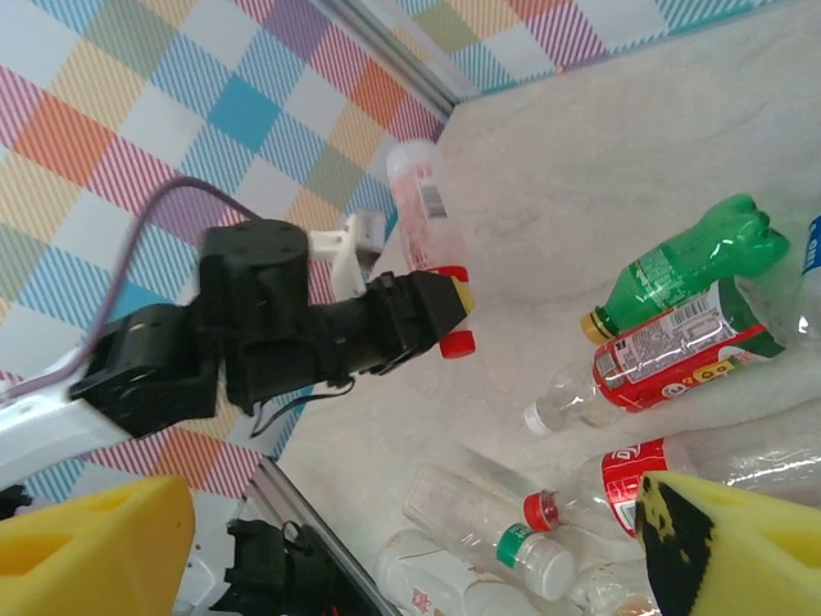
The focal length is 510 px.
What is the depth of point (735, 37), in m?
0.517
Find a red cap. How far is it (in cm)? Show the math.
Location: (534, 516)
Endpoints: (529, 496), (540, 531)
Span in the image = sqrt((540 - 529)**2 + (531 - 496)**2) = 37 px
Real span ~ 2.8 cm
Distance from the camera = focal length * real span / span in the image = 510 * 2.8 / 37 = 38.6 cm
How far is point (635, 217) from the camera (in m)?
0.510
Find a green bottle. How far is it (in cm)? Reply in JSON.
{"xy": [734, 243], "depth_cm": 36.8}
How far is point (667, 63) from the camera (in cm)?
57.1
